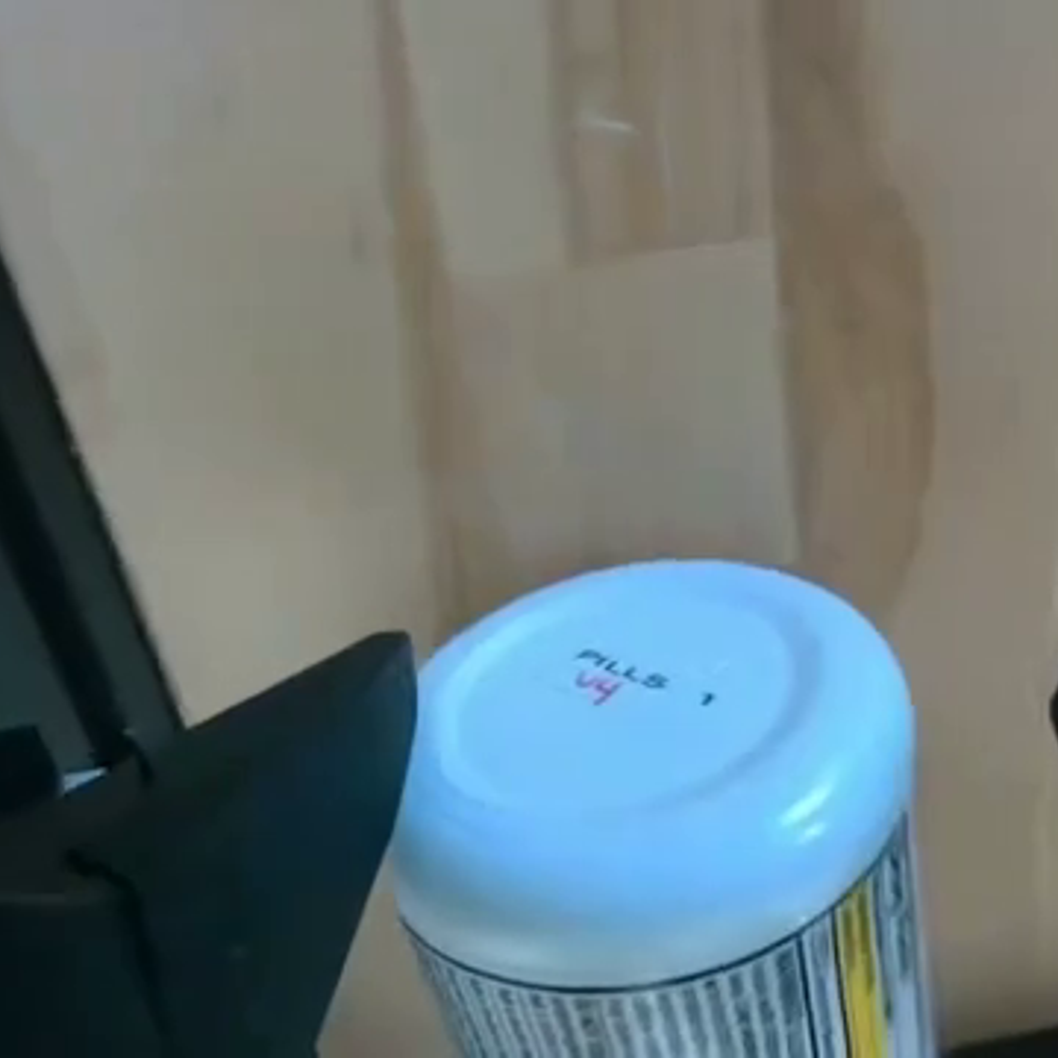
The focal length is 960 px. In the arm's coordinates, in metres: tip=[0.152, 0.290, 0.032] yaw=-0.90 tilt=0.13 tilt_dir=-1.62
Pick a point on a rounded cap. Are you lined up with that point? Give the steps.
Rounded cap: pixel (662, 794)
Going straight down, the gripper lands at: (762, 691)
Error right in the image ~ -0.013 m
Error up in the image ~ -0.002 m
Image right, in the arm's axes = (cos(yaw), sin(yaw)) = (cos(-0.90), sin(-0.90)) = (0.622, -0.783)
Image up, in the arm's axes = (-sin(yaw), cos(yaw)) = (0.783, 0.622)
Move = error right * image right + error up * image up = -0.013 * (0.622, -0.783) + (-0.002) * (0.783, 0.622) = (-0.010, 0.009) m
Target = tip + move = (0.152, 0.290) + (-0.010, 0.009) = (0.142, 0.299) m
Distance to move = sqrt((-0.010)**2 + 0.009**2) = 0.013 m
Lined up (within 0.02 m)? 0.013 < 0.02, so yes
